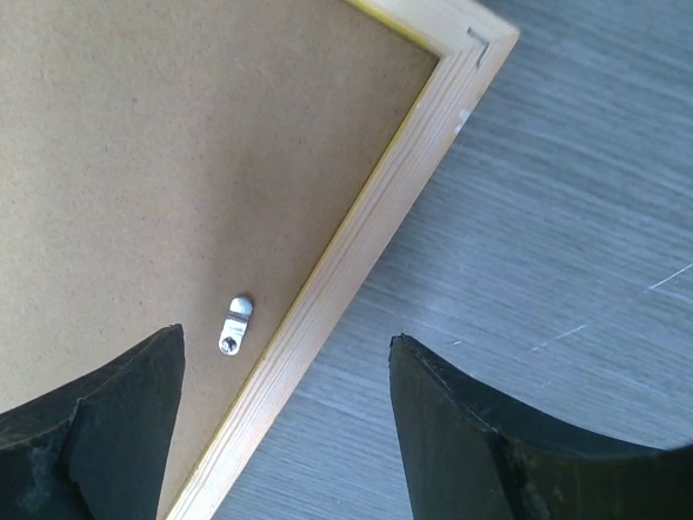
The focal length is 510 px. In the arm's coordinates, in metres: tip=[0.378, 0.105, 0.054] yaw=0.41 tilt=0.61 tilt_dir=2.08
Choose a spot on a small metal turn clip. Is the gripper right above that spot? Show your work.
Small metal turn clip: pixel (235, 324)
Spot straight below the gripper: (291, 300)
Error right in the image: about -0.021 m
Error up in the image: about -0.010 m
Image right, in the arm's axes = (cos(yaw), sin(yaw)) = (cos(0.41), sin(0.41)) = (0.917, 0.399)
Image up, in the arm's axes = (-sin(yaw), cos(yaw)) = (-0.399, 0.917)
Move = error right * image right + error up * image up = -0.021 * (0.917, 0.399) + (-0.010) * (-0.399, 0.917) = (-0.015, -0.018) m
New position = tip + move = (0.378, 0.105) + (-0.015, -0.018) = (0.363, 0.087) m
Distance to move = sqrt((-0.015)^2 + (-0.018)^2) = 0.023 m
Lined up (within 0.02 m)? 0.023 >= 0.02, so no
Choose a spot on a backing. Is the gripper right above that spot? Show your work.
Backing: pixel (26, 177)
Spot straight below the gripper: (291, 300)
Error right in the image: about -0.096 m
Error up in the image: about 0.044 m
Image right, in the arm's axes = (cos(yaw), sin(yaw)) = (cos(0.41), sin(0.41)) = (0.917, 0.399)
Image up, in the arm's axes = (-sin(yaw), cos(yaw)) = (-0.399, 0.917)
Move = error right * image right + error up * image up = -0.096 * (0.917, 0.399) + 0.044 * (-0.399, 0.917) = (-0.106, 0.002) m
New position = tip + move = (0.378, 0.105) + (-0.106, 0.002) = (0.272, 0.107) m
Distance to move = sqrt((-0.106)^2 + 0.002^2) = 0.106 m
Lined up (within 0.02 m)? 0.106 >= 0.02, so no
